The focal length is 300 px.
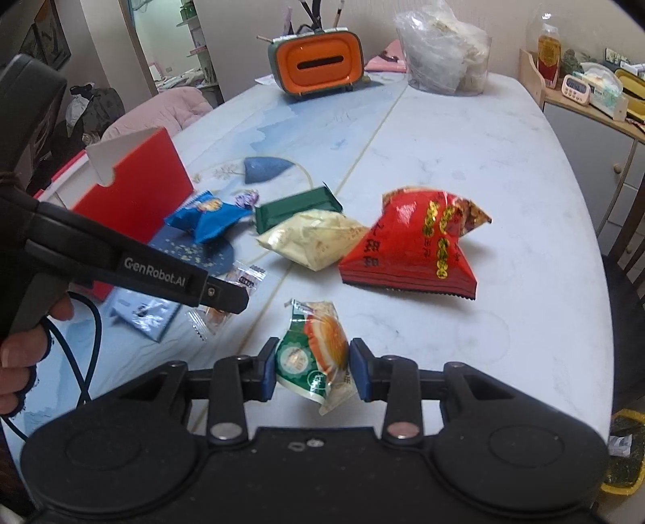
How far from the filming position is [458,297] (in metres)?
0.22

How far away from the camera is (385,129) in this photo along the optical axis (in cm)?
41.9

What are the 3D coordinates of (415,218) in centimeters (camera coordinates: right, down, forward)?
(6.7, -3.8, 19.5)

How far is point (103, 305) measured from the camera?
0.920 feet

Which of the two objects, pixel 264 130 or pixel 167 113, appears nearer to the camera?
pixel 264 130

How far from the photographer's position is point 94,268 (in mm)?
86

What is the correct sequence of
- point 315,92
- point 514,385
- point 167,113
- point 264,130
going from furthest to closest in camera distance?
point 167,113, point 315,92, point 264,130, point 514,385

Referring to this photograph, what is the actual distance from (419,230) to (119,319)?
294 mm

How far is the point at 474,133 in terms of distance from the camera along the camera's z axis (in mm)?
381

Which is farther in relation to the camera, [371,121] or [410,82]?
[410,82]

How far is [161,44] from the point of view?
8.677 feet

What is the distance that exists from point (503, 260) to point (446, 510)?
24.8cm

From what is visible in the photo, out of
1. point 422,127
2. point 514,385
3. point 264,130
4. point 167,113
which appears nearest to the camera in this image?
point 514,385

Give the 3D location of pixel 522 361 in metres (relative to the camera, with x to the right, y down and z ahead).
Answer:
(0.147, 0.062, 0.171)

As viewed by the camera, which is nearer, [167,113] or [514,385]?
[514,385]

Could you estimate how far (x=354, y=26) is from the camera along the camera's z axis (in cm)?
75.9

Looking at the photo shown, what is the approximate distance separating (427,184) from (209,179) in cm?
29.9

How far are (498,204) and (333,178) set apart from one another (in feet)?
0.64

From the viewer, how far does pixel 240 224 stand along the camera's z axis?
1.051 feet

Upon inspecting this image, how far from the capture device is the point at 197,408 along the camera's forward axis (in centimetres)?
19.0

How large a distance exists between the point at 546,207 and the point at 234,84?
1.34m

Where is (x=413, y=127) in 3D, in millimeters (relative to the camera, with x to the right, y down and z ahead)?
(150, -228, 412)

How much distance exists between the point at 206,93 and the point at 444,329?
3.46 m
